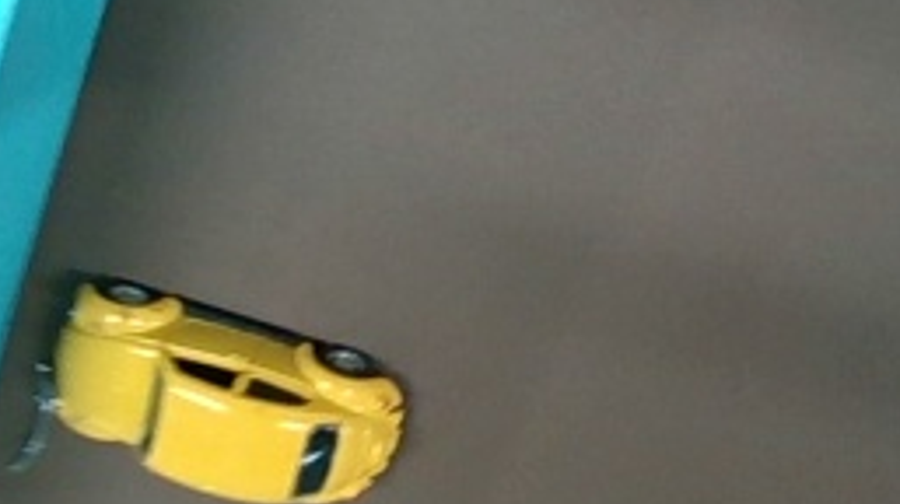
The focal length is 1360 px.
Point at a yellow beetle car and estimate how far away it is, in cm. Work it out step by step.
Pixel: (239, 407)
Edges: (55, 353), (394, 453)
Apparent size = √((394 − 55)² + (453 − 353)²) = 353 px
Real size ≈ 10.6 cm
Distance from the camera = focal length × real size / apparent size = 1360 × 10.6 / 353 = 40.8 cm
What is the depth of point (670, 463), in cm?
42.0
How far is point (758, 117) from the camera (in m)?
0.38
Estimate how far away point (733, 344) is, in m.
0.41
